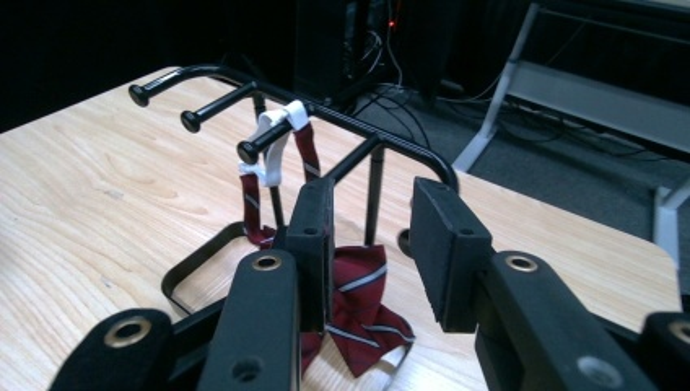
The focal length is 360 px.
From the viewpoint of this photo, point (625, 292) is 34 centimeters away.
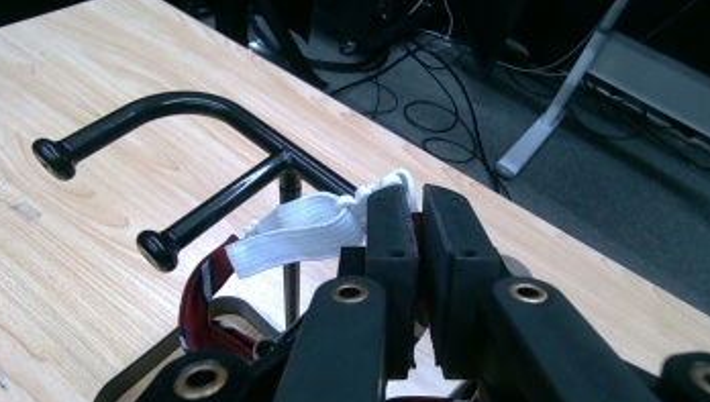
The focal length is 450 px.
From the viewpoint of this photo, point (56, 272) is 31 centimeters away.
